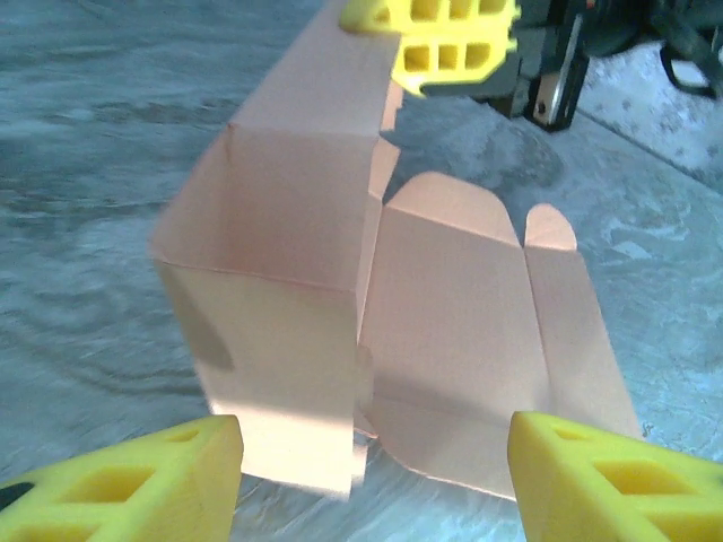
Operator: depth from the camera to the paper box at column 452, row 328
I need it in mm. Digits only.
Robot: 235
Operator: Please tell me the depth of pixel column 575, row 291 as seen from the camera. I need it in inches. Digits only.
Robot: 11
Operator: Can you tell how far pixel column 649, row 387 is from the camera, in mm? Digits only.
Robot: 246
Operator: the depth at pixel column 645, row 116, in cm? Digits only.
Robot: 57
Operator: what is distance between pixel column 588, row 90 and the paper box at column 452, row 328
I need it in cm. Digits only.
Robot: 53
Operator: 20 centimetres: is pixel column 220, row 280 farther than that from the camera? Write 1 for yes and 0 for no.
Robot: 0
